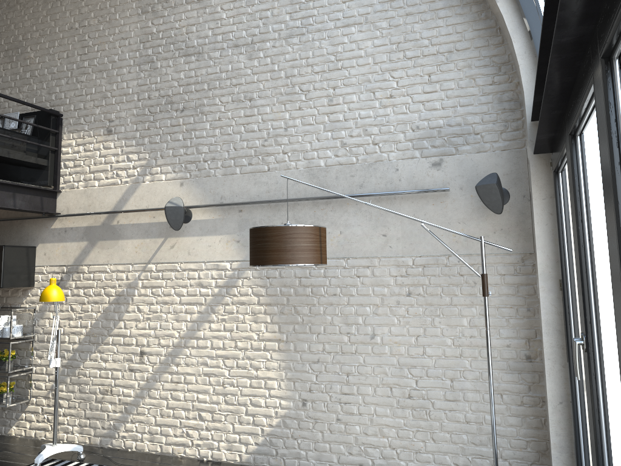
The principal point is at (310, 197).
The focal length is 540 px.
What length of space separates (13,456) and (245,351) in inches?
93.6

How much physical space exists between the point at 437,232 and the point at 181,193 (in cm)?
241

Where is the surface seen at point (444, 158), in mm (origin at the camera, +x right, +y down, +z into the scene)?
(1063, -318, 4268)

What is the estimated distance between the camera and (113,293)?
17.2ft

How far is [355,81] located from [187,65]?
174 cm

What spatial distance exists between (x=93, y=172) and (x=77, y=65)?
1213 millimetres

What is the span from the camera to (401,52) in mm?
4503

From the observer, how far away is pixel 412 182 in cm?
434

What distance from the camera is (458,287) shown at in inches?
162

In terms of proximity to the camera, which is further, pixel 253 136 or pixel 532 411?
pixel 253 136

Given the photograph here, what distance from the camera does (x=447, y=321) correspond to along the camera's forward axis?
4118 mm

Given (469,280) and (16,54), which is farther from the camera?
(16,54)

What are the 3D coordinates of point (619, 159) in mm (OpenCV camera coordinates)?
(889, -112, 1545)

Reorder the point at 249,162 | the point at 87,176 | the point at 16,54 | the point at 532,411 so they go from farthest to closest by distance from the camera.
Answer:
the point at 16,54 > the point at 87,176 > the point at 249,162 > the point at 532,411

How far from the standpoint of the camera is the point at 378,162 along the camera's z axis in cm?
445

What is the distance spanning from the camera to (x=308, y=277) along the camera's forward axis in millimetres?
4552

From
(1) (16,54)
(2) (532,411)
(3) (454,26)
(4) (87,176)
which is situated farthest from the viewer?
(1) (16,54)

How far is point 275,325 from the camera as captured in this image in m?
4.61

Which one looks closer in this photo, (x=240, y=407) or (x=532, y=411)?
(x=532, y=411)

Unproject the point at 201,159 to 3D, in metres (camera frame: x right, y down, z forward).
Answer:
(-1.03, -0.37, 5.07)

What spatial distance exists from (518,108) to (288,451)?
3.31 m

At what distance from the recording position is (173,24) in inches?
211

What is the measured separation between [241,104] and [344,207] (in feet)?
4.65
